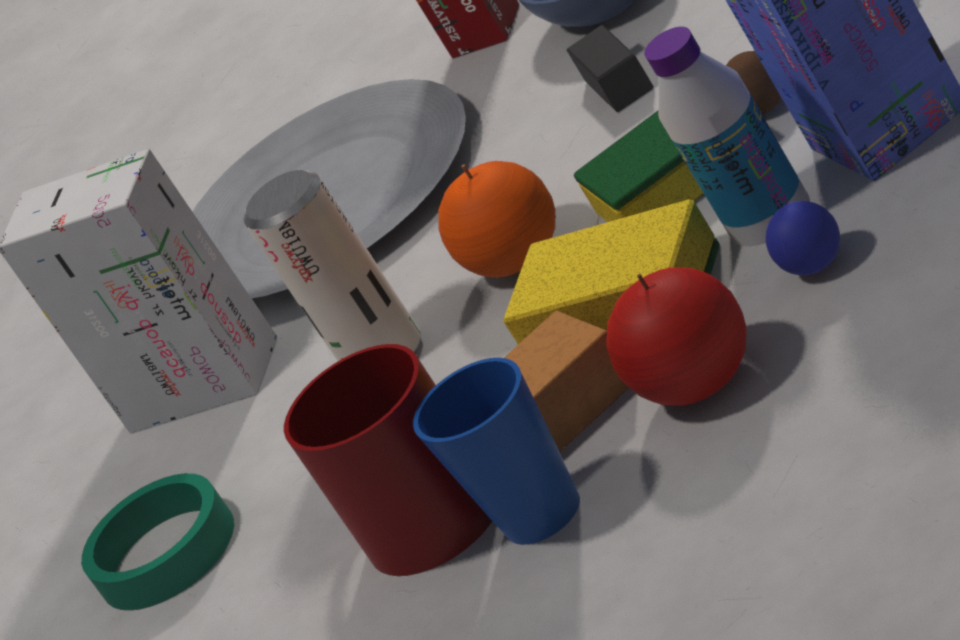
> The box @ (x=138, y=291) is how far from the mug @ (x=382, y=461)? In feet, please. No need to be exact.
Approx. 1 ft
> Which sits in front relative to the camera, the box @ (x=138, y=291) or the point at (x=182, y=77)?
The box @ (x=138, y=291)
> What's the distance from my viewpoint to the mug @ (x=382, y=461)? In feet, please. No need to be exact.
Approx. 7 ft
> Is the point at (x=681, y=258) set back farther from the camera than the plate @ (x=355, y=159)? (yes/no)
No
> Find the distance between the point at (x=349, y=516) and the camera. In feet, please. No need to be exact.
Approx. 8 ft
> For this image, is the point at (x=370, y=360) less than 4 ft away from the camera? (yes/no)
No
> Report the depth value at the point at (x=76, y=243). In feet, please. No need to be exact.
Approx. 8 ft
